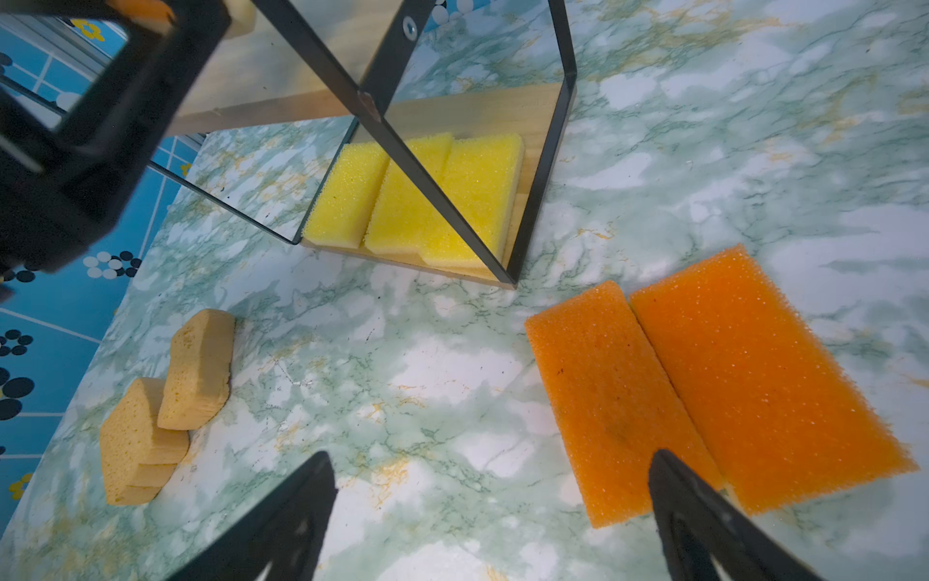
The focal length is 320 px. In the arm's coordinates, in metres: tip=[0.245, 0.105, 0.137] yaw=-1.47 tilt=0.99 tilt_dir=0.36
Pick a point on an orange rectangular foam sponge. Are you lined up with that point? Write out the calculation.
Orange rectangular foam sponge: pixel (621, 416)
Spot straight below the gripper: (564, 463)
Gap right in the picture ≈ 0.037 m
Gap up in the picture ≈ 0.021 m
Picture right, in the arm's axes = (cos(yaw), sin(yaw)) = (cos(-1.47), sin(-1.47)) = (0.101, -0.995)
Picture up, in the arm's axes = (-sin(yaw), cos(yaw)) = (0.995, 0.101)
Move = gap right * picture right + gap up * picture up = 0.037 * (0.101, -0.995) + 0.021 * (0.995, 0.101) = (0.025, -0.035) m
Goal = tip + move = (0.245, 0.105) + (0.025, -0.035) = (0.270, 0.070) m
Distance to move = sqrt(0.025^2 + (-0.035)^2) = 0.043 m
Lined up (within 0.02 m)? 0.043 >= 0.02, so no
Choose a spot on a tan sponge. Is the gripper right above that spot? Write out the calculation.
Tan sponge: pixel (143, 451)
Spot straight below the gripper: (564, 463)
Gap right in the picture ≈ -0.406 m
Gap up in the picture ≈ 0.014 m
Picture right, in the arm's axes = (cos(yaw), sin(yaw)) = (cos(-1.47), sin(-1.47)) = (0.101, -0.995)
Picture up, in the arm's axes = (-sin(yaw), cos(yaw)) = (0.995, 0.101)
Move = gap right * picture right + gap up * picture up = -0.406 * (0.101, -0.995) + 0.014 * (0.995, 0.101) = (-0.027, 0.405) m
Goal = tip + move = (0.245, 0.105) + (-0.027, 0.405) = (0.218, 0.510) m
Distance to move = sqrt((-0.027)^2 + 0.405^2) = 0.406 m
Lined up (within 0.02 m)? 0.406 >= 0.02, so no
